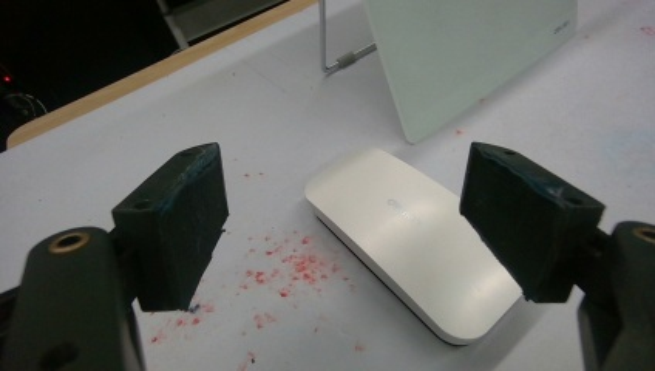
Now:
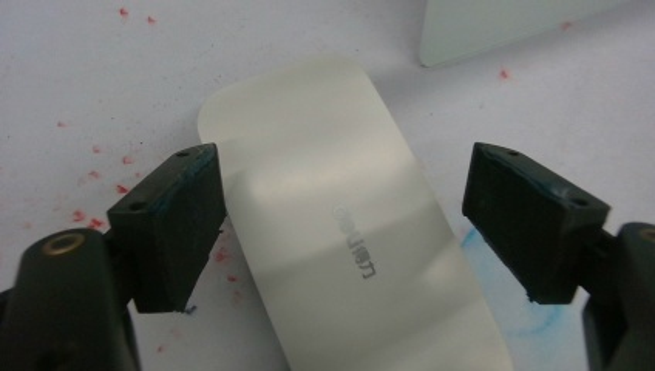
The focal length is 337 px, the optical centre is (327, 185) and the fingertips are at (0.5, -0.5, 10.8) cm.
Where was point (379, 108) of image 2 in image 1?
[400, 164]
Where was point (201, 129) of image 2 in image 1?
[310, 197]
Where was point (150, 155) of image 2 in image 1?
[279, 232]
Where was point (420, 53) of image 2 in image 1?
[406, 135]
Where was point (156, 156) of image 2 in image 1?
[282, 232]
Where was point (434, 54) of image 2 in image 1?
[415, 133]
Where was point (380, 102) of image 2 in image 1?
[400, 161]
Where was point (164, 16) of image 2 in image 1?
[267, 169]
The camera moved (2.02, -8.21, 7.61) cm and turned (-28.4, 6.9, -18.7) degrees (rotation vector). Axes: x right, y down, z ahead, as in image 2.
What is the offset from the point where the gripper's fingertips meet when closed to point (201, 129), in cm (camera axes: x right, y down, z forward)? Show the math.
In image 1: (310, 197)
Lens distortion: small
With the camera's turn undone = (310, 197) rotated by (28.4, -6.9, 18.7) degrees = (291, 5)
Parallax in y = 5 - 129 = -124 px
Pixels from centre = 5 - 185 = -180 px
Depth = (focal length · move down - pixels from centre · move ahead) / parallax = (337 · (-8.21) - (-180) · 7.61) / (-124) = (-2766.77 - (-1369.8)) / (-124) = -1396.97 / (-124) = 11.3 cm
Right of the camera = (x - centre x) · depth / focal length = (201 - 327) · 11.3 / 337 = -4.2 cm
Down from the camera = (y - centre y) · depth / focal length = (129 - 185) · 11.3 / 337 = -1.9 cm
From the fingertips = (right, down, depth) - fingertips = (-4.2, -1.9, 11.3) - (0.5, -0.5, 10.8) = (-4.7, -1.4, 0.5) cm
Would closing now pinch that exact spot? maybe
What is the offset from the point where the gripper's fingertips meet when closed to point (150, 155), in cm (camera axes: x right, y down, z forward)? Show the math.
In image 1: (279, 232)
Lens distortion: small
With the camera's turn undone = (279, 232) rotated by (28.4, -6.9, 18.7) degrees = (247, 33)
Parallax in y = 33 - 155 = -122 px
Pixels from centre = 33 - 185 = -152 px
Depth = (focal length · move down - pixels from centre · move ahead) / parallax = (337 · (-8.21) - (-152) · 7.61) / (-122) = (-2766.77 - (-1156.72)) / (-122) = -1610.05 / (-122) = 13.2 cm
Right of the camera = (x - centre x) · depth / focal length = (150 - 327) · 13.2 / 337 = -6.9 cm
Down from the camera = (y - centre y) · depth / focal length = (155 - 185) · 13.2 / 337 = -1.2 cm
From the fingertips = (right, down, depth) - fingertips = (-6.9, -1.2, 13.2) - (0.5, -0.5, 10.8) = (-7.4, -0.7, 2.4) cm
Would closing now pinch that exact spot? no
